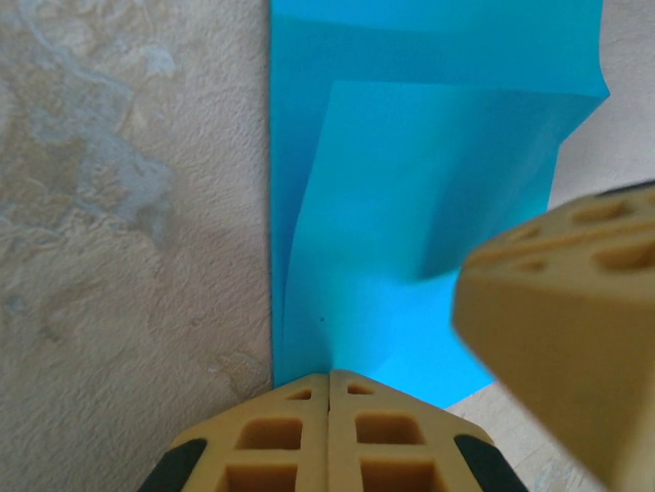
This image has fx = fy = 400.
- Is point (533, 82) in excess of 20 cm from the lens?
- no
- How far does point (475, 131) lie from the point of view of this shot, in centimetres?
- 9.8 cm
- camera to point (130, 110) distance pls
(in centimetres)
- 5.7 cm
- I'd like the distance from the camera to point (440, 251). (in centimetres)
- 10.3 cm
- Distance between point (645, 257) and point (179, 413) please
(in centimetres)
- 8.5 cm
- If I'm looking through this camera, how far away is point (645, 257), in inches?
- 2.5 in
